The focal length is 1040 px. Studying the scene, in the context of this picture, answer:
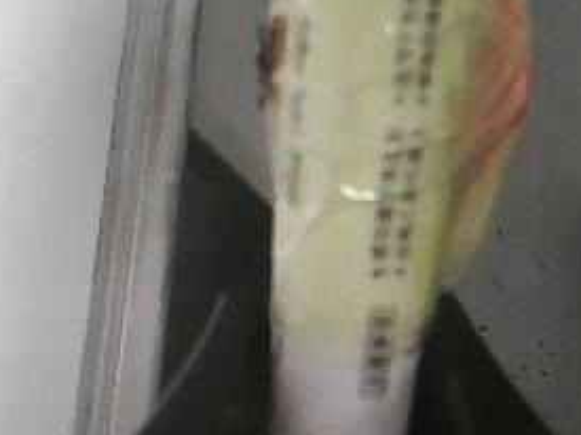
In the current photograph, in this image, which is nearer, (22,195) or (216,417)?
(216,417)

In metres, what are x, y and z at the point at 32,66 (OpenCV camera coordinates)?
(-0.058, -0.034, 0.236)

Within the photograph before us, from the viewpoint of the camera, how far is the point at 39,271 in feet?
0.767

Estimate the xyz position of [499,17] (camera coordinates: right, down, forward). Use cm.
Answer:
(1.9, -1.8, 9.4)

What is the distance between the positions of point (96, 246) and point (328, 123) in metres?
0.159

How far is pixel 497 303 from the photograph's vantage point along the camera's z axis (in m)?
1.102

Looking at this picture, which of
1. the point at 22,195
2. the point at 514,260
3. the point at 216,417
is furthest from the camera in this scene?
the point at 514,260

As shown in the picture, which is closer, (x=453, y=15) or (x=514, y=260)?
(x=453, y=15)

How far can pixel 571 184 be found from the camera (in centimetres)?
112.1

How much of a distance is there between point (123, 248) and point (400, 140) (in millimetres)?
163

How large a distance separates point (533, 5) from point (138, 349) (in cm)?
101.4

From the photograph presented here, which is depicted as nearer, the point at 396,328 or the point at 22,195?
the point at 396,328

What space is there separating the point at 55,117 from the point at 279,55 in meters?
0.155

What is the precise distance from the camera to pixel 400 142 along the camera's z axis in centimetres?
9.3

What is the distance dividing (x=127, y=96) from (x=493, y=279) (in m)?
0.899

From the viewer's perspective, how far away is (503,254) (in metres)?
1.115

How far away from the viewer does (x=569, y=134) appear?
44.65 inches

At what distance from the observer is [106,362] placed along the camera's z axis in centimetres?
24.3

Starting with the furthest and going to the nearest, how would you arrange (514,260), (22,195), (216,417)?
(514,260) → (22,195) → (216,417)

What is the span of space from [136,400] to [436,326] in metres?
0.154

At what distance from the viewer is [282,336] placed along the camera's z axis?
4.03 inches

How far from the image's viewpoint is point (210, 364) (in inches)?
3.81

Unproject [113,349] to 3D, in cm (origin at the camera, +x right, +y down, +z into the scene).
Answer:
(-4.0, 2.9, 24.4)
